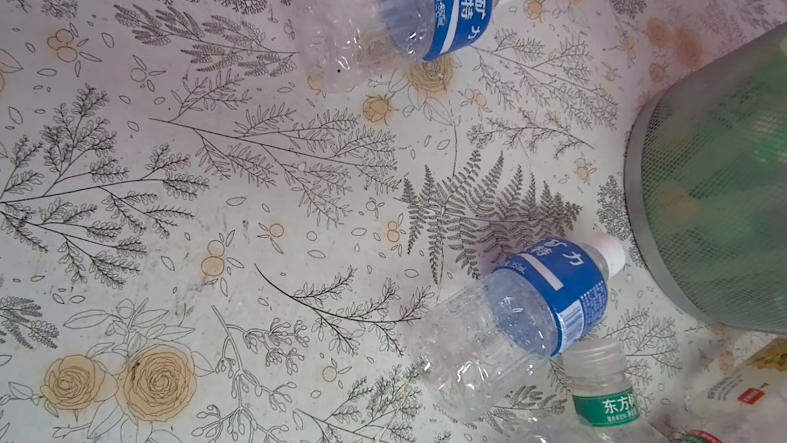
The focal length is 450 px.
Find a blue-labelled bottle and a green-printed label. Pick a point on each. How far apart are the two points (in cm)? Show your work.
Blue-labelled bottle: at (389, 14), depth ≈ 25.7 cm
Green-printed label: at (607, 411), depth ≈ 29.9 cm
Gap across the image ≈ 27.3 cm
Depth gap = 29.9 - 25.7 = 4.2 cm
Total distance = √(gap across the image² + depth gap²) = √(27.3² + 4.2²) = 27.6 cm
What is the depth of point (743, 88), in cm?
30.7
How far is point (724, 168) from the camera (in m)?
0.31
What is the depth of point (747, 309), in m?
0.34
